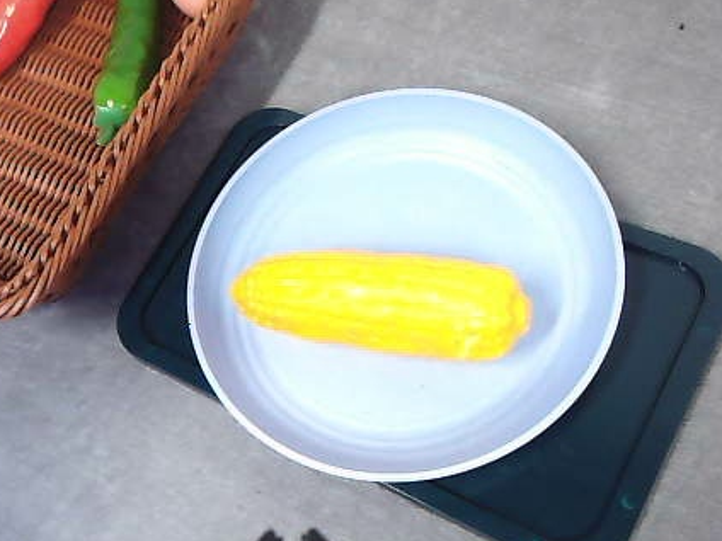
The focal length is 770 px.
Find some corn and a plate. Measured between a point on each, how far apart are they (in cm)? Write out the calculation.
Corn: pixel (397, 303), depth: about 32.8 cm
Plate: pixel (453, 174), depth: about 38.9 cm
Offset in the image plane: about 8.0 cm
Depth offset = 38.9 - 32.8 = 6.1 cm
Distance = sqrt(offset in the image plane^2 + depth offset^2) = sqrt(8.0^2 + 6.1^2) = 10.1 cm
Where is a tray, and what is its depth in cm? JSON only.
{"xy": [564, 499], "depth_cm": 33.0}
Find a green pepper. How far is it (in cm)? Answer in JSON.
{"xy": [128, 72], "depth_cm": 41.8}
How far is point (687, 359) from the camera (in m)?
0.337
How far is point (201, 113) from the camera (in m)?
0.450
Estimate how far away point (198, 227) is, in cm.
41.9
